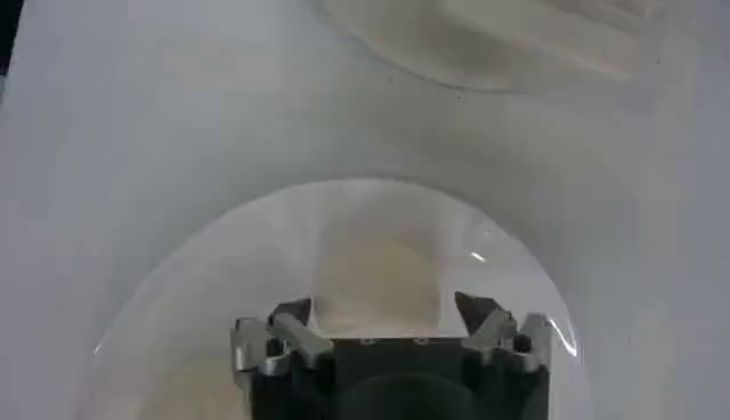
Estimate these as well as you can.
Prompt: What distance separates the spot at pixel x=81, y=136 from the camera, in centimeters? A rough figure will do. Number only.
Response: 21

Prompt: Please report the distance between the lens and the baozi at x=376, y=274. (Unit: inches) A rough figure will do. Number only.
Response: 9

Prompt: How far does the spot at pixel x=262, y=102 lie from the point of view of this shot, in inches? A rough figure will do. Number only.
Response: 9

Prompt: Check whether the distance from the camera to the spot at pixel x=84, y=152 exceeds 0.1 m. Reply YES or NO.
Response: YES

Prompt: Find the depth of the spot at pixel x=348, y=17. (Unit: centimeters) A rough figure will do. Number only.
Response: 24

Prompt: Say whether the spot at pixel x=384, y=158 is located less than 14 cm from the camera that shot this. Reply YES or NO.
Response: NO

